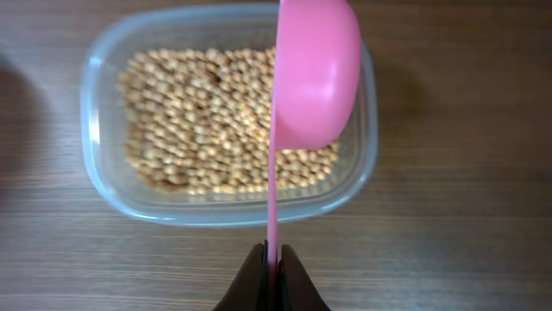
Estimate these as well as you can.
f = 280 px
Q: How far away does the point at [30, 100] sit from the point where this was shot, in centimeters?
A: 22.3 cm
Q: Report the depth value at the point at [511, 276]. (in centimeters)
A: 22.4 cm
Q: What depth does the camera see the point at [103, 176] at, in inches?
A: 5.9 in
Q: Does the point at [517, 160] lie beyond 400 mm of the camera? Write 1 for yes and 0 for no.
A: 0
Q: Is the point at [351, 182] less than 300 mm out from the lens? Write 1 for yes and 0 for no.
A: 1
